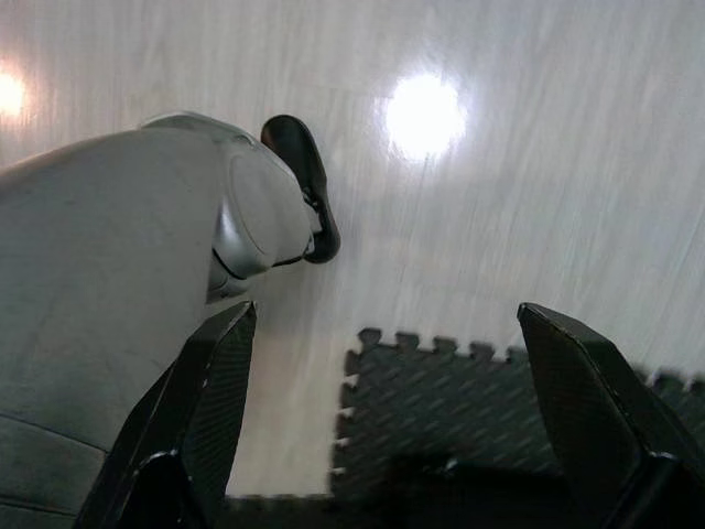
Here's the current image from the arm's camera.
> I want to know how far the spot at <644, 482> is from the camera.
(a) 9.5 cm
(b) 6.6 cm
b
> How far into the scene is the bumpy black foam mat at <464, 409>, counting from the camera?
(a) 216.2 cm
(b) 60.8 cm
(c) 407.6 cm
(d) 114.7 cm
b
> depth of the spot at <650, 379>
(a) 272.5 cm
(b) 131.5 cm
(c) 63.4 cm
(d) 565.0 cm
c
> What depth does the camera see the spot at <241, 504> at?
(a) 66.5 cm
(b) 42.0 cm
a
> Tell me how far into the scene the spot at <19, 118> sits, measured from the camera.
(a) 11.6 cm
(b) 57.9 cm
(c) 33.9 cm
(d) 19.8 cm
b
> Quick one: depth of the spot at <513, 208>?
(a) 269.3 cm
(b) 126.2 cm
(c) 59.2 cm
c
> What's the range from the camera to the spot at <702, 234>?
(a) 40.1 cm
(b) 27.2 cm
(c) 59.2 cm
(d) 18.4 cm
c
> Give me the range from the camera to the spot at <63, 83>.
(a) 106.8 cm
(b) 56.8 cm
b
